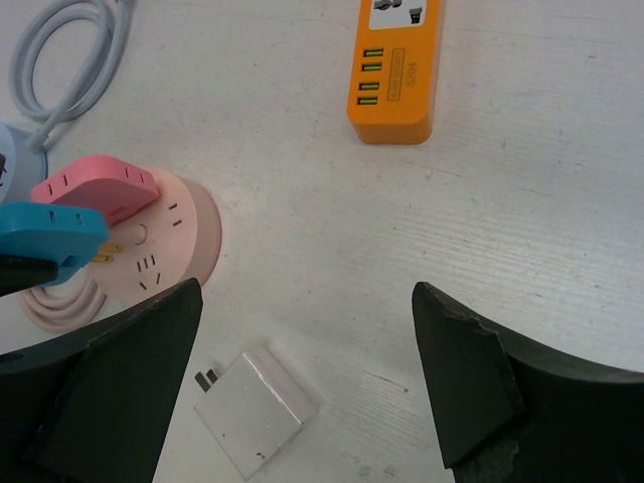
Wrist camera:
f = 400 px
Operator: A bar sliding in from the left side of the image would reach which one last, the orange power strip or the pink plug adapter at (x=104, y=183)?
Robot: the orange power strip
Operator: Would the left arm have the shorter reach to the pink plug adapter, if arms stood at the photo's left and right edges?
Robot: yes
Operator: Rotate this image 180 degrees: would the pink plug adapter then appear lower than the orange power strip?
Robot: no
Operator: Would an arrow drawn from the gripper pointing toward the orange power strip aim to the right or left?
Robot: right
